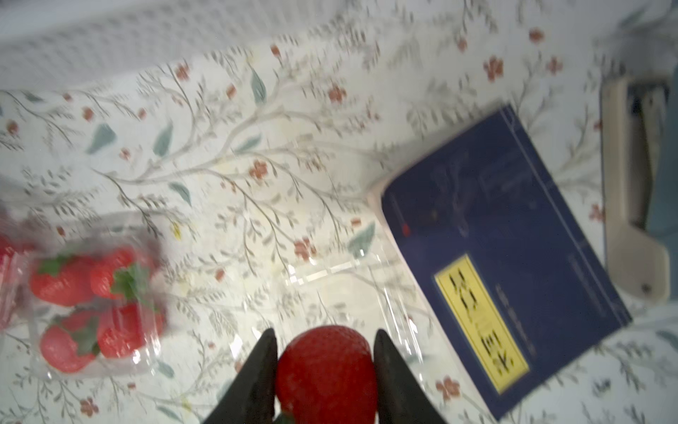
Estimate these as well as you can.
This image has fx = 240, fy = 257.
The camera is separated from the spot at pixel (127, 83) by 8.5in.
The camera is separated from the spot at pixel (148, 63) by 8.3in.
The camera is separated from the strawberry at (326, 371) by 2.8in.
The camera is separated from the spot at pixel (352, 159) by 8.0in.
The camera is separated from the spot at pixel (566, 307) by 7.1in.
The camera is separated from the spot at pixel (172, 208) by 8.5in.
